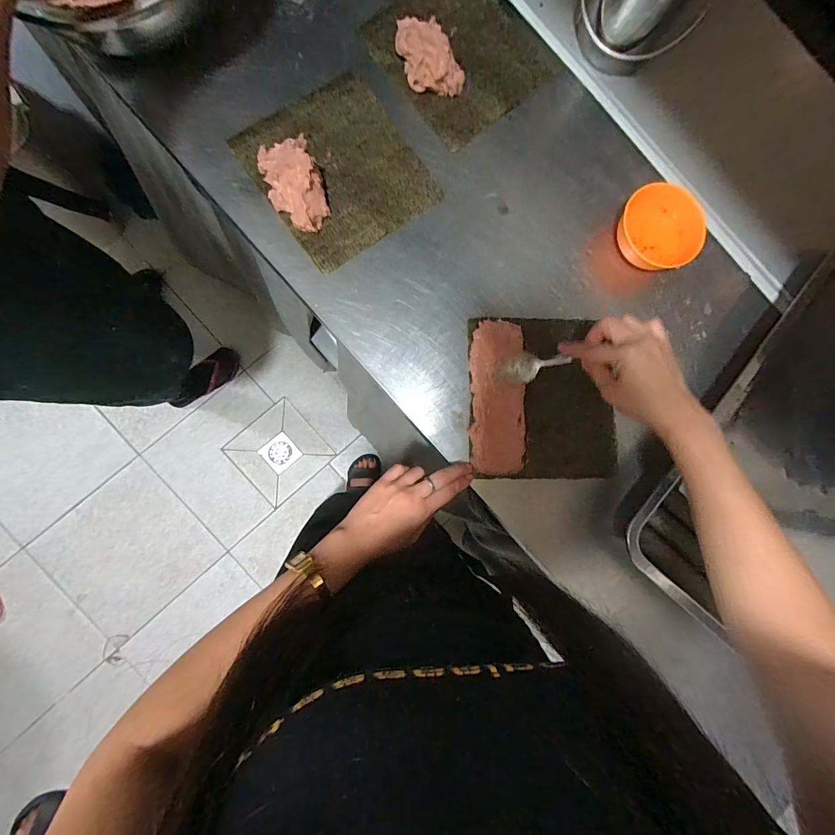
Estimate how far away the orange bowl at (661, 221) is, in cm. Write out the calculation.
Opposite edges: (615, 229), (707, 229)
Physical span: about 11.7 cm
Span in the image = 707 - 615 = 92 px
Focal length: about 390 px
Depth = focal length * physical span / span in the image = 390 * 11.7 / 92 = 49.6 cm
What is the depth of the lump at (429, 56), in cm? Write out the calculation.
Opposite edges: (412, 16), (443, 96)
Physical span: about 10.7 cm
Span in the image = sqrt((443 - 412)^2 + (96 - 16)^2) = 86 px
Depth = focal length * physical span / span in the image = 390 * 10.7 / 86 = 48.5 cm
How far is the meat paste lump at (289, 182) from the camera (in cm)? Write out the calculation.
Opposite edges: (284, 140), (316, 232)
Physical span: about 11.4 cm
Span in the image = sqrt((316 - 284)^2 + (232 - 140)^2) = 97 px
Depth = focal length * physical span / span in the image = 390 * 11.4 / 97 = 45.8 cm
